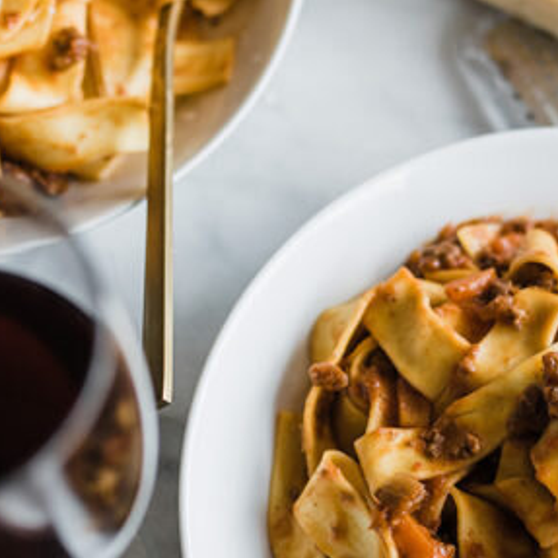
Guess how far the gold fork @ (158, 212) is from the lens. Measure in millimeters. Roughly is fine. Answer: 734
